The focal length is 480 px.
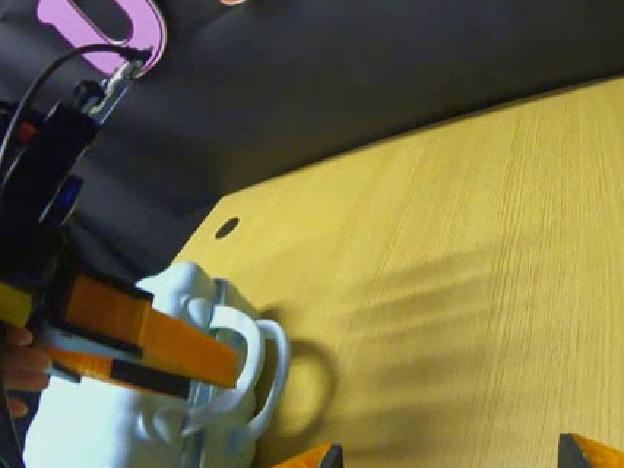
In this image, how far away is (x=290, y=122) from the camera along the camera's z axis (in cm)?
78.5

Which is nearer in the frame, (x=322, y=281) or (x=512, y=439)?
(x=512, y=439)

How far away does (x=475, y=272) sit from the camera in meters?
0.419

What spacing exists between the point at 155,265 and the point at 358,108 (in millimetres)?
852

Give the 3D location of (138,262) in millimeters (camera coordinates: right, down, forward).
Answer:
(-516, 87, 1314)

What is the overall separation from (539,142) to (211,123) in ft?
1.921

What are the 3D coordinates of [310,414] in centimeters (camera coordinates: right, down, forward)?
(-0.9, 18.6, 40.6)

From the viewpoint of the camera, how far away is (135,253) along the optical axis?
129.3 centimetres

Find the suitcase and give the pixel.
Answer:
(119, 443)

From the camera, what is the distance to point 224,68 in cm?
73.7

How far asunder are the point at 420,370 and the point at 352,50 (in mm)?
506

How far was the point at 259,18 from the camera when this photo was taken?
0.643 meters

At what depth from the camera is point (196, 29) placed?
0.695 m

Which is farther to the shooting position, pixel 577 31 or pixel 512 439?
pixel 577 31

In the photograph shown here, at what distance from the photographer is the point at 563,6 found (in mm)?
469

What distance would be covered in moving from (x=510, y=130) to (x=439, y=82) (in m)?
0.136

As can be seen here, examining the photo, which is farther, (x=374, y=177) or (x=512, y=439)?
(x=374, y=177)

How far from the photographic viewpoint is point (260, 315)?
0.590 meters
